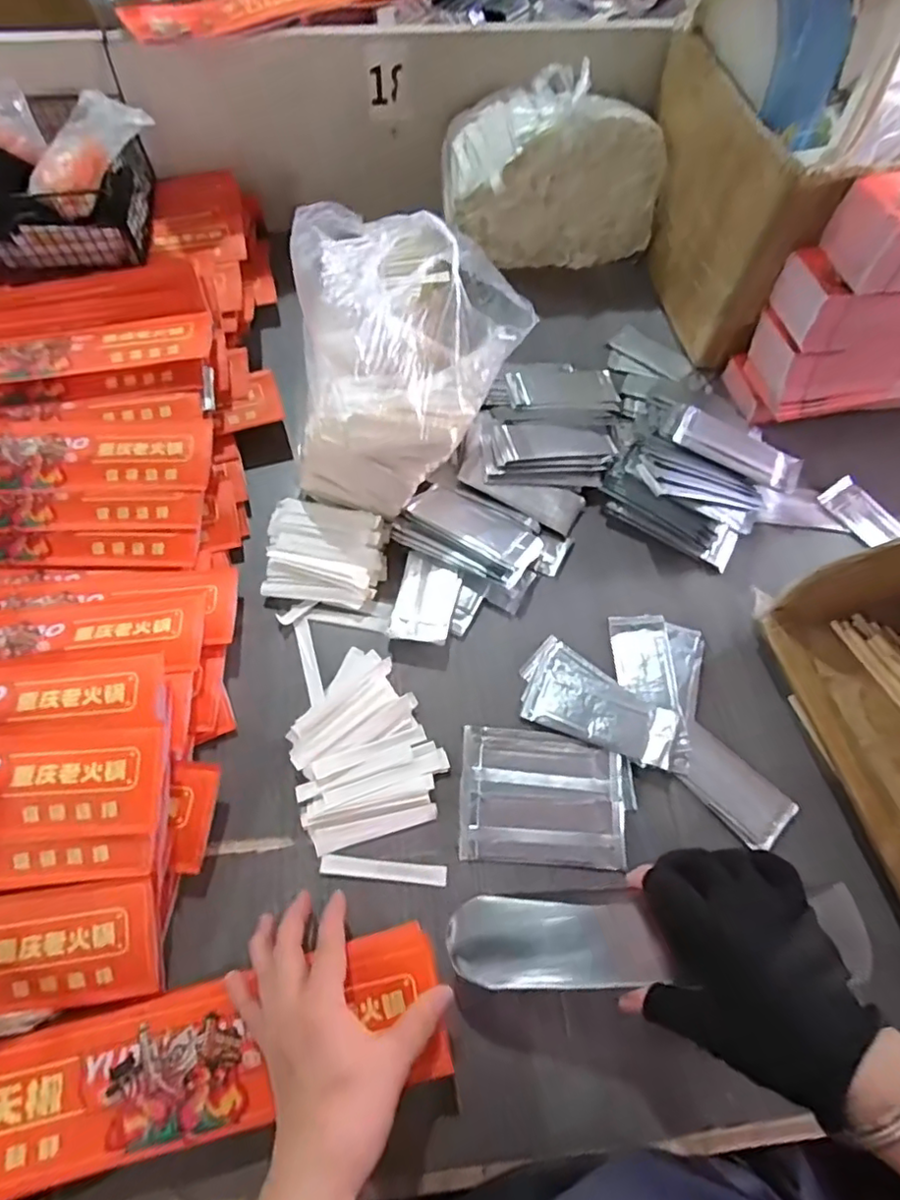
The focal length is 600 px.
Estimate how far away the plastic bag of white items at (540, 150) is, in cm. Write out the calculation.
Edge pixels: (442, 163), (666, 163)
True size ≈ 26.9 cm
Size in the image = 666 - 442 = 224 px
Depth = focal length × true size / size in the image = 600 × 26.9 / 224 = 72.1 cm
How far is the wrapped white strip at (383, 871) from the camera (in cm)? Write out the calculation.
Edge pixels: (320, 864), (447, 877)
True size ≈ 9.4 cm
Size in the image = √((447 - 320)² + (877 - 864)²) = 128 px
Depth = focal length × true size / size in the image = 600 × 9.4 / 128 = 44.1 cm
